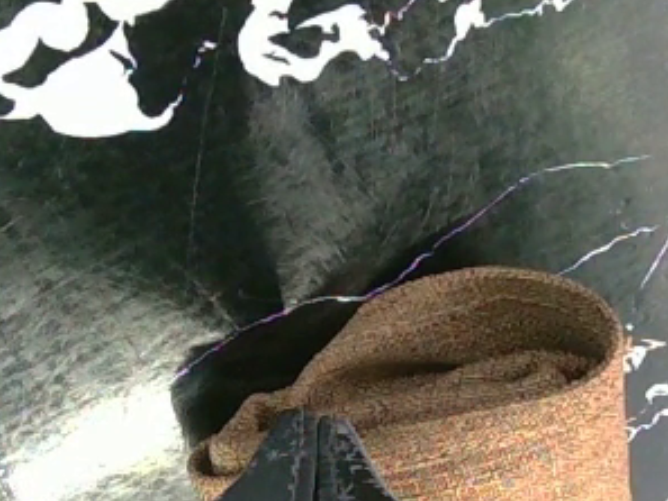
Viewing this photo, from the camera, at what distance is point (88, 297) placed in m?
0.146

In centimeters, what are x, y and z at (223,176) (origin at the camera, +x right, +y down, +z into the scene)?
(-1.8, -1.2, 14.3)

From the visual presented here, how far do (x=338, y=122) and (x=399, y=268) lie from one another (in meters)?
0.031

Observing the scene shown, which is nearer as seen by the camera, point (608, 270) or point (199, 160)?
point (199, 160)

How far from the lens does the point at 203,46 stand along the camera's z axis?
13.3cm

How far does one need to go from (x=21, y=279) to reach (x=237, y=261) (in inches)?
1.39

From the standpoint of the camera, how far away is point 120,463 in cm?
16.3

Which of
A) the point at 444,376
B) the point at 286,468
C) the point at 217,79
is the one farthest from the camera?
the point at 444,376

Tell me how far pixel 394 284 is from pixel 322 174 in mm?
27

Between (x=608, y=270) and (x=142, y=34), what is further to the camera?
(x=608, y=270)

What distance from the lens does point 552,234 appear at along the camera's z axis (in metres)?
0.168

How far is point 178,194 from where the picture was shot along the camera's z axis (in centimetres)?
14.2

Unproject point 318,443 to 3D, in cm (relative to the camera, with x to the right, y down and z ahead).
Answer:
(-0.2, 2.8, 12.6)

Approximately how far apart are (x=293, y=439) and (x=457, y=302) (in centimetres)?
4.5

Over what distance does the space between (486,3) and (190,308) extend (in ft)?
0.231

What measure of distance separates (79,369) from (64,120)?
0.045 m

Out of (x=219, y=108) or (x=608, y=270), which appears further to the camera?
(x=608, y=270)

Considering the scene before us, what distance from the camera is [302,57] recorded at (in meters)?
0.138

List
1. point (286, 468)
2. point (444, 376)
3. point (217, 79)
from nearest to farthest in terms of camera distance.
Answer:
point (286, 468) → point (217, 79) → point (444, 376)

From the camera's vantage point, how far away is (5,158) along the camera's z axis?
131 millimetres

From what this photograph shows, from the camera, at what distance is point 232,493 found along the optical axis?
4.06 inches

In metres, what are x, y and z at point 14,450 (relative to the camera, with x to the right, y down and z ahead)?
(-0.057, 0.036, 0.155)

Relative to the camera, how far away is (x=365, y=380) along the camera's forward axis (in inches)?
6.22
